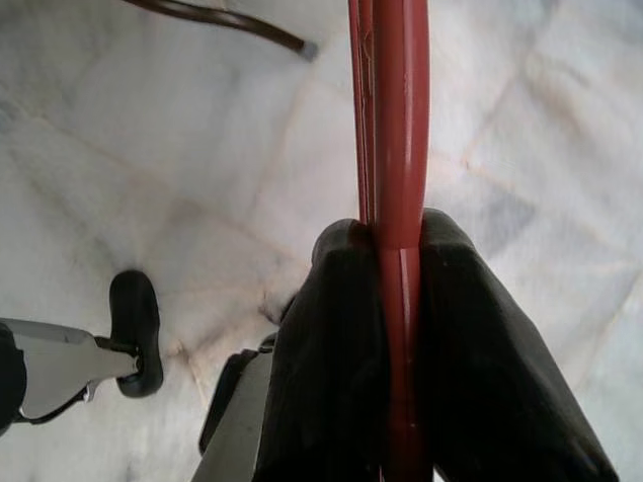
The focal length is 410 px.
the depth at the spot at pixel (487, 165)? The distance between the camera and the spot at pixel (487, 165) comes out to 609 mm.
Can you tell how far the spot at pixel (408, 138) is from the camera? Looking through the camera, the spot at pixel (408, 138) is about 66 mm away.
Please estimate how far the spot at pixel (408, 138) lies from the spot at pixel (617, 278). The straight-line distance between the spot at pixel (408, 138) and the spot at pixel (617, 278) is 687 mm.
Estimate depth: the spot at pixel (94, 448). Seen from the camera, the spot at pixel (94, 448) lies at a depth of 616 mm.
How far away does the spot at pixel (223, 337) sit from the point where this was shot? The distance from the camera to the spot at pixel (223, 337) is 610 mm.
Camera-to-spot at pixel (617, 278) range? The estimated depth of the spot at pixel (617, 278) from the camera is 601 mm.
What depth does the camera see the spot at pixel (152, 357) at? Along the camera's viewing axis, the spot at pixel (152, 357) is 588 mm out.
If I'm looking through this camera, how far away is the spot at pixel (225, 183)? The distance between the camera and the spot at pixel (225, 183) comes out to 615 mm.
